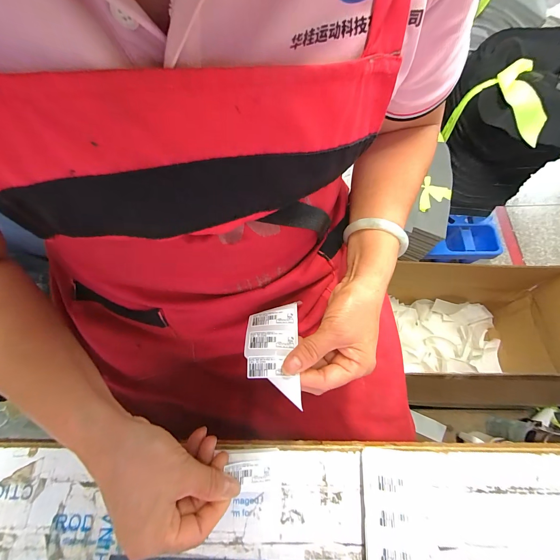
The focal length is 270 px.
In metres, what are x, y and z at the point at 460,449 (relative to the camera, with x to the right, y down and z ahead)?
(0.184, 0.172, 0.271)

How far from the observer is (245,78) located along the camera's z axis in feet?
0.470

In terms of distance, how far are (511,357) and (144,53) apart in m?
1.225

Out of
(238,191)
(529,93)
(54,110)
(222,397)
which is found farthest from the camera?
(529,93)

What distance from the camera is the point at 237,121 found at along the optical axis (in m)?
0.160

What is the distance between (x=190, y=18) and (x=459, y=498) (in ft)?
1.356

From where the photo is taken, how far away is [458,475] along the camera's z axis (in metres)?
0.264

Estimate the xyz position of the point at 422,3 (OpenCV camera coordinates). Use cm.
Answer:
(8.2, -15.9, 15.3)

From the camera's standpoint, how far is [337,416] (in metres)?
0.364

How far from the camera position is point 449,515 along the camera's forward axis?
0.819 ft

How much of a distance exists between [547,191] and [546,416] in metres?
1.021

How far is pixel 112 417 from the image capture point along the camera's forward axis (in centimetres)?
20.6

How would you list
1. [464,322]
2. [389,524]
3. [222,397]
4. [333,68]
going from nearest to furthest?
1. [333,68]
2. [389,524]
3. [222,397]
4. [464,322]

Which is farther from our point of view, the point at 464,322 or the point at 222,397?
the point at 464,322

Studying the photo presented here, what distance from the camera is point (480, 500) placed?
25.7cm

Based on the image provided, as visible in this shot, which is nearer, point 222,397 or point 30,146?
point 30,146

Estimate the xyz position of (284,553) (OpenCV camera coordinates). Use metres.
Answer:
(0.004, 0.255, 0.249)

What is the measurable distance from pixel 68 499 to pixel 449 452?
0.387 metres

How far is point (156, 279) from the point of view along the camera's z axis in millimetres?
238

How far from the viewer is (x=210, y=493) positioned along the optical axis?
22.3 cm

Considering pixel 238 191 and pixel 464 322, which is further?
pixel 464 322

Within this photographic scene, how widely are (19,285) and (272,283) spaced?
0.240 metres

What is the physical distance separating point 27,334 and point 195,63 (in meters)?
0.256
